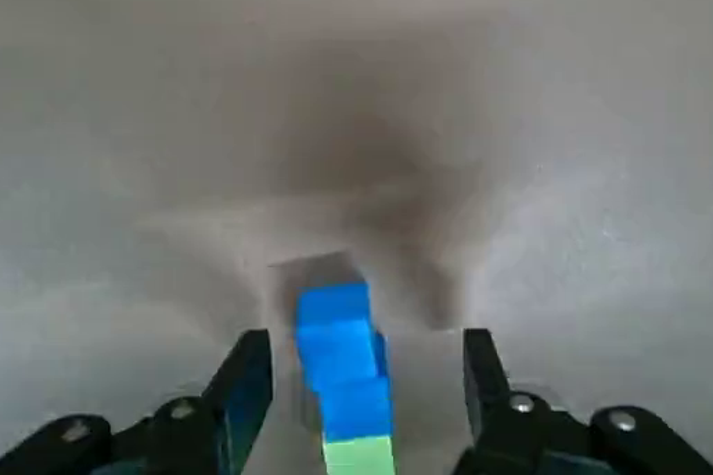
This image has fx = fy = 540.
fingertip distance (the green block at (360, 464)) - 3 cm
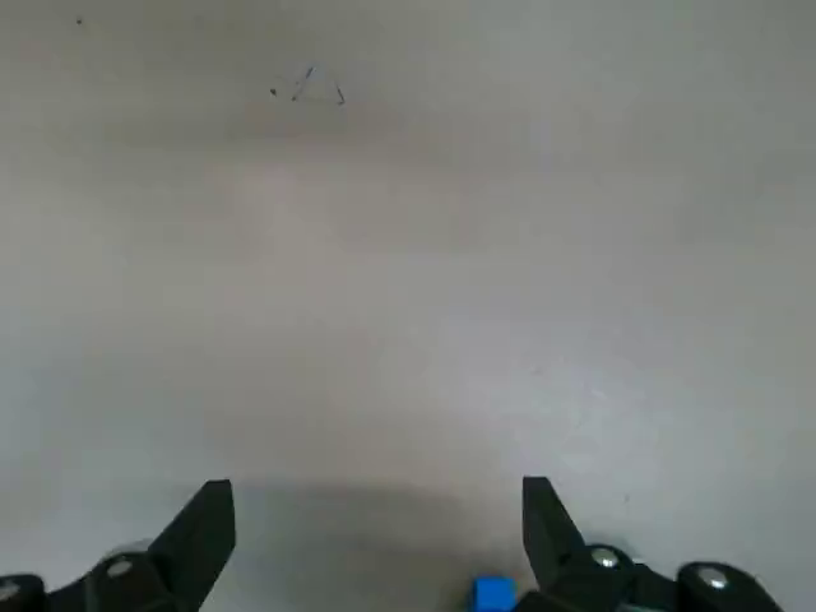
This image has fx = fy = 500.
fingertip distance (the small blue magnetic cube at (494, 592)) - 16 cm
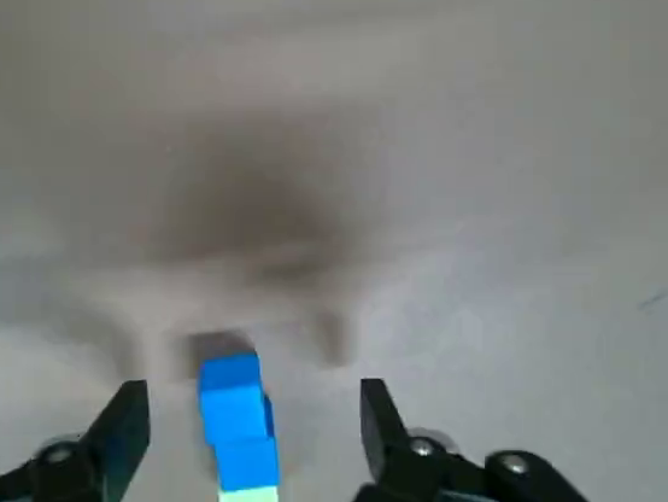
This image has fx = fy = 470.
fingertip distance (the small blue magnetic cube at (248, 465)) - 2 cm
